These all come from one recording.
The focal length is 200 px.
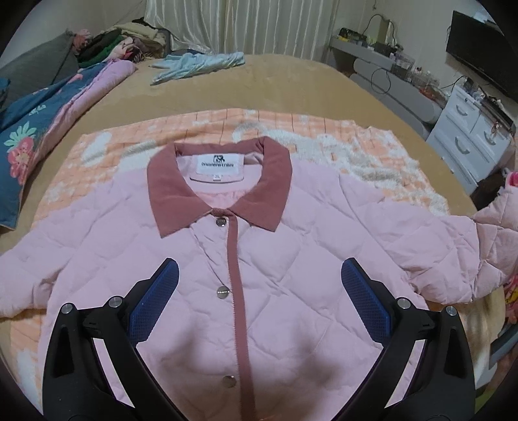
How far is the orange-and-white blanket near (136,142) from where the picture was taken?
around 382 millimetres
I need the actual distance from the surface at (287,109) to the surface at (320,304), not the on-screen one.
around 505 millimetres
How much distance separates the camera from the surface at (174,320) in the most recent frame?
around 173 millimetres
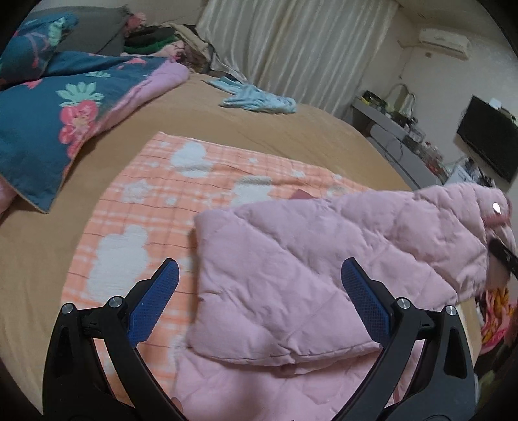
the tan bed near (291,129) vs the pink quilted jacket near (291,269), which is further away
the tan bed
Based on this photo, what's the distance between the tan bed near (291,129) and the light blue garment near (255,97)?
around 298 millimetres
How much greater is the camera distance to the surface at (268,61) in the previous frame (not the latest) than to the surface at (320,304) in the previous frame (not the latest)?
around 777 millimetres
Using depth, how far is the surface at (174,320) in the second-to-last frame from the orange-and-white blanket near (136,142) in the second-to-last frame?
around 391 millimetres
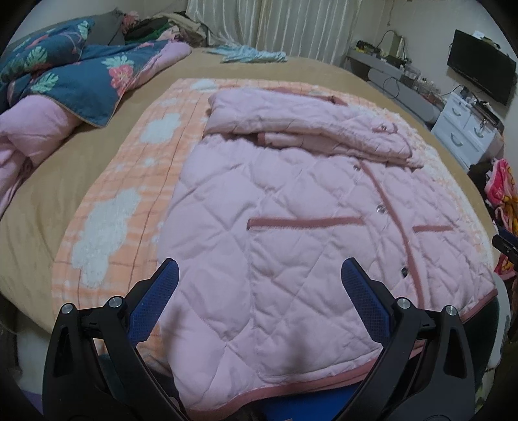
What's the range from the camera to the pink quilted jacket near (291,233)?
around 202 millimetres
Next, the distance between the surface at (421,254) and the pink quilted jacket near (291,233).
around 205 millimetres
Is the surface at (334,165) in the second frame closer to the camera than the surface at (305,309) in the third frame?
no
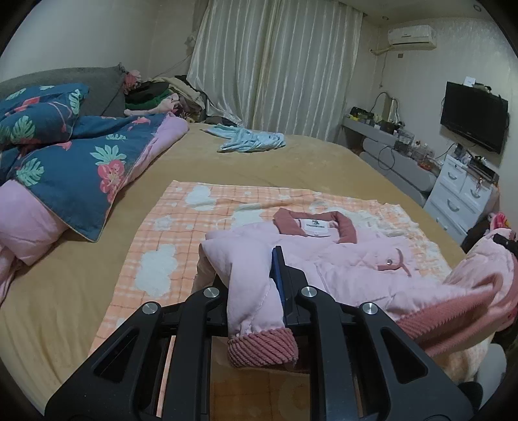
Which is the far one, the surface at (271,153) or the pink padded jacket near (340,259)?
the surface at (271,153)
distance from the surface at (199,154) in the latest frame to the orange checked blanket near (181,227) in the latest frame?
around 568 millimetres
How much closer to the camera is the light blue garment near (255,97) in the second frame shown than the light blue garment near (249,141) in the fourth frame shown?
213 millimetres
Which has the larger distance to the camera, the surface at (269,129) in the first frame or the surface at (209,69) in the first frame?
the surface at (209,69) in the first frame
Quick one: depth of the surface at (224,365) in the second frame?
around 154 millimetres
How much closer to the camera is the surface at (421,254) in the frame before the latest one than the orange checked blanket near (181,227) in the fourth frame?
284 millimetres
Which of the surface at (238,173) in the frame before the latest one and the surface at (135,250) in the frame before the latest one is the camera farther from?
the surface at (238,173) in the frame before the latest one
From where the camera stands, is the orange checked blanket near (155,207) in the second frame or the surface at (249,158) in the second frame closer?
the orange checked blanket near (155,207) in the second frame
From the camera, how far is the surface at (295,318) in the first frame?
around 188 millimetres
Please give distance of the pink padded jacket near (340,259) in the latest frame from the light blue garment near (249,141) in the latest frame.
around 934 millimetres
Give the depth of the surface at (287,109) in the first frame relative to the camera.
around 522 millimetres
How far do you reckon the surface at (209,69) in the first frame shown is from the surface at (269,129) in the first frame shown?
around 617 millimetres
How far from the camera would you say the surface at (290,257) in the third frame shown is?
around 185 millimetres
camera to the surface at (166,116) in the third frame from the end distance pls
around 579 millimetres
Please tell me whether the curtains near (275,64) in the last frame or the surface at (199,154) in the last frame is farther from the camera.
the curtains near (275,64) in the last frame
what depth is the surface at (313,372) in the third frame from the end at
around 171 millimetres
